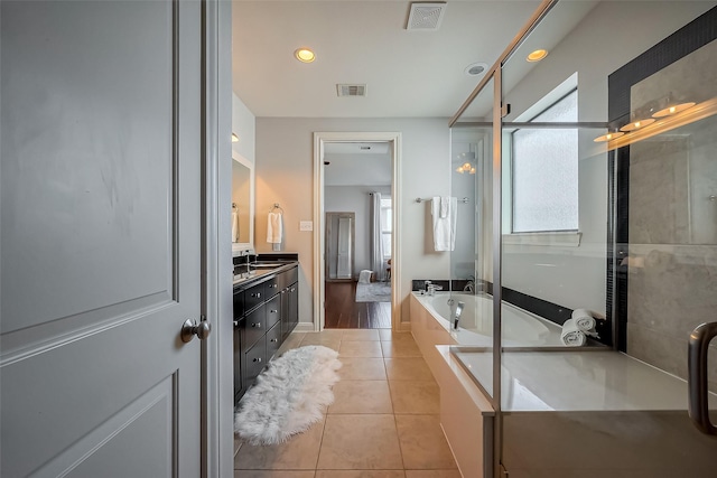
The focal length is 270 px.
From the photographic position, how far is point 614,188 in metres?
1.40

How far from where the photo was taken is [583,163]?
1544mm

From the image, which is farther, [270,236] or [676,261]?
[270,236]

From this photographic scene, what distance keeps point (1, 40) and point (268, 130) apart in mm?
3158

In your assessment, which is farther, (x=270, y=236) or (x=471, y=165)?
(x=270, y=236)

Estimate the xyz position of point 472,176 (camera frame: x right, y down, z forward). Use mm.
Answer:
(1063, -587, 2525)

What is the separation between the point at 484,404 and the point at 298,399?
1.22 metres

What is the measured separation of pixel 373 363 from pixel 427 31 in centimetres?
264

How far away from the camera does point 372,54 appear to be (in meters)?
2.14

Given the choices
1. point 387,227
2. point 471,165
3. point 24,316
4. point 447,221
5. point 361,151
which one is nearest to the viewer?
point 24,316

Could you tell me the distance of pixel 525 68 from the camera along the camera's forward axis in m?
1.43

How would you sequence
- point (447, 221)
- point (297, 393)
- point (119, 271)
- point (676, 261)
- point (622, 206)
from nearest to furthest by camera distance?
point (119, 271) → point (676, 261) → point (622, 206) → point (297, 393) → point (447, 221)

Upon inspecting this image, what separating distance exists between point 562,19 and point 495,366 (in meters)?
1.75

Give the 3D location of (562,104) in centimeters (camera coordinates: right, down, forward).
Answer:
(125, -82, 165)

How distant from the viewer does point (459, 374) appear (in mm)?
1354

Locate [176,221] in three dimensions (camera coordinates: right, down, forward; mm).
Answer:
(-472, -46, 700)

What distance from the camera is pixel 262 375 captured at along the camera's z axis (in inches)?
83.0

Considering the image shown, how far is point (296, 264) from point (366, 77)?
213 cm

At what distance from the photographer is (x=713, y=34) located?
3.12 ft

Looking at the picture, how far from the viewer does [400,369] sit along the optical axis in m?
2.28

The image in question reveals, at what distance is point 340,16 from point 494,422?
7.90 ft

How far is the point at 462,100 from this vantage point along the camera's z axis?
284cm

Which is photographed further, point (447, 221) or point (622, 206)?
point (447, 221)
